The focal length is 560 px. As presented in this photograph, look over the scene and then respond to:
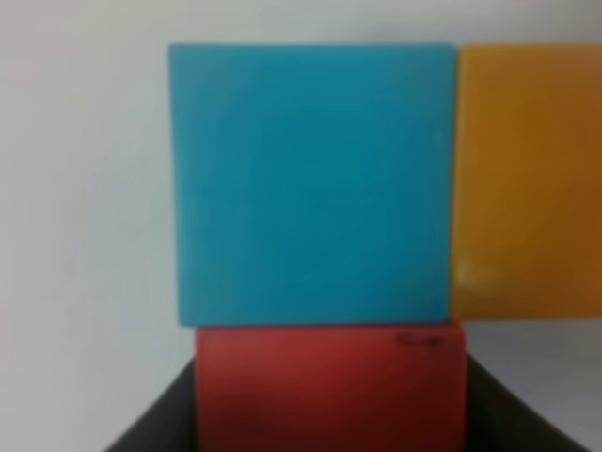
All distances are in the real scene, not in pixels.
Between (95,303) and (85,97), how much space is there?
0.07 metres

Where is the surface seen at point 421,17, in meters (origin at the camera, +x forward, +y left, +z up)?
(0.166, -0.036, 0.062)

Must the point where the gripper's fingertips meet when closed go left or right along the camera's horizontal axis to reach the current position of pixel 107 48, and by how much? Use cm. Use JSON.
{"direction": "left", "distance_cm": 6.9}

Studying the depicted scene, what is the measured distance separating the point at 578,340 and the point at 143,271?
0.14 meters

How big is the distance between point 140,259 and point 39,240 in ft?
0.13

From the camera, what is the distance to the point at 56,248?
0.20m

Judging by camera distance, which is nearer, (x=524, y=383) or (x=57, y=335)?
(x=524, y=383)

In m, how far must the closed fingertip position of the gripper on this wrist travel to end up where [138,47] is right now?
0.13

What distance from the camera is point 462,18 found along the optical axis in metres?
0.16

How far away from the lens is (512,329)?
0.538ft

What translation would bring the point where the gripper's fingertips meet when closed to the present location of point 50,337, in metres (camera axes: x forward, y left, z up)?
(0.085, 0.093, -0.008)

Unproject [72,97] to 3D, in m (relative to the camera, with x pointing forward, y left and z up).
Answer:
(0.198, 0.078, 0.046)

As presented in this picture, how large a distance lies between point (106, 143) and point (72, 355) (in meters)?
0.08

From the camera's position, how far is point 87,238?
199mm

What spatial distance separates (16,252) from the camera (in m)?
0.20

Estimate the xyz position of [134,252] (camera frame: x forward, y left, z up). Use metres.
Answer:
(0.194, 0.056, -0.008)

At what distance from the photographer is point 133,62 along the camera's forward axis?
191 millimetres

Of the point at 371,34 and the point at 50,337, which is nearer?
the point at 371,34

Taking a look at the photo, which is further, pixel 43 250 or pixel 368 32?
pixel 43 250

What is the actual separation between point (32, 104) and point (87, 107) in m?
0.02

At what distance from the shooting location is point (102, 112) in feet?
0.64

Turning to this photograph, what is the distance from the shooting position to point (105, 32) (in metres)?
0.19

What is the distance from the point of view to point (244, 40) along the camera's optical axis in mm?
178

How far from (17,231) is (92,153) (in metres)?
0.04
